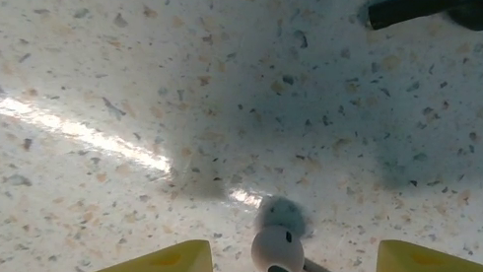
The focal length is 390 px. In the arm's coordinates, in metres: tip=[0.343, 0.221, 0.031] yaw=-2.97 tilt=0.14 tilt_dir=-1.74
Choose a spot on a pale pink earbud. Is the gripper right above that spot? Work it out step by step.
Pale pink earbud: pixel (277, 248)
Going straight down, the gripper lands at: (291, 222)
Error right in the image ≈ -0.005 m
Error up in the image ≈ -0.004 m
Image right, in the arm's axes = (cos(yaw), sin(yaw)) = (cos(-2.97), sin(-2.97)) = (-0.985, -0.171)
Image up, in the arm's axes = (-sin(yaw), cos(yaw)) = (0.171, -0.985)
Move = error right × image right + error up × image up = -0.005 × (-0.985, -0.171) + (-0.004) × (0.171, -0.985) = (0.004, 0.005) m
New position = tip + move = (0.343, 0.221) + (0.004, 0.005) = (0.347, 0.226) m
Length of the move = √(0.004² + 0.005²) = 0.006 m
Lined up (within 0.02 m)? 0.006 < 0.02, so yes
